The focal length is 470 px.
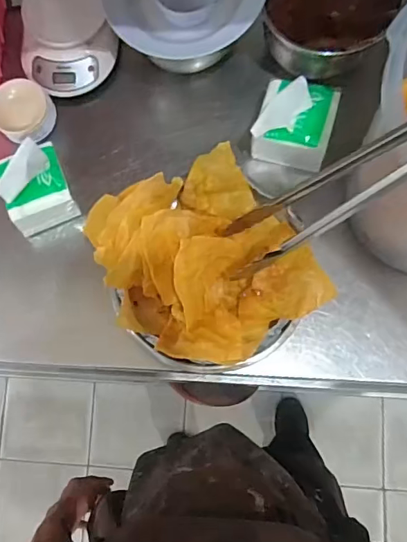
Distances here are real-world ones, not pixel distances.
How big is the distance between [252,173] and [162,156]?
0.466ft

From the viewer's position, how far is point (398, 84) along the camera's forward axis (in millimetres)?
509

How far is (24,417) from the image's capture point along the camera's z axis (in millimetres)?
1442

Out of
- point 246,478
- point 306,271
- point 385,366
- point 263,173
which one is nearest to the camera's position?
point 246,478

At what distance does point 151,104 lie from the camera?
0.862 meters

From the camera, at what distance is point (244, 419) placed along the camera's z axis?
140.9 centimetres

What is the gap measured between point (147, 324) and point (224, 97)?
421mm

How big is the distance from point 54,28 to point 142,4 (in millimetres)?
166

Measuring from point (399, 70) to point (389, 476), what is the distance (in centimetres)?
125.7

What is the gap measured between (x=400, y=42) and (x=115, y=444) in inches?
49.92

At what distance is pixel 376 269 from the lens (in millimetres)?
705

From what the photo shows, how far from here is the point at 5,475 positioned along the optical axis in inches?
54.49

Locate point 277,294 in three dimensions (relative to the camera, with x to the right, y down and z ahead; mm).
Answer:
(89, 32, 590)

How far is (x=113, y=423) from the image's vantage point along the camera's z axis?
4.665ft

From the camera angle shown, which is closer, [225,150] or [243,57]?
[225,150]

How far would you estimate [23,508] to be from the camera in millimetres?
1345

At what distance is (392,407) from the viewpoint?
1.435 metres

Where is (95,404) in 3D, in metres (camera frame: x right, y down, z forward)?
(-0.348, 0.436, 1.432)

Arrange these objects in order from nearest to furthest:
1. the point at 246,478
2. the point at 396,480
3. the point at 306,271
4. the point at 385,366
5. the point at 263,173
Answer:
1. the point at 246,478
2. the point at 306,271
3. the point at 385,366
4. the point at 263,173
5. the point at 396,480

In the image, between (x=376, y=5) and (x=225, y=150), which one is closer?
(x=225, y=150)

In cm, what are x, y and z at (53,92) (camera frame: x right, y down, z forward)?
(-23.9, -27.7, 75.5)

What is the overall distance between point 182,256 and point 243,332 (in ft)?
0.406
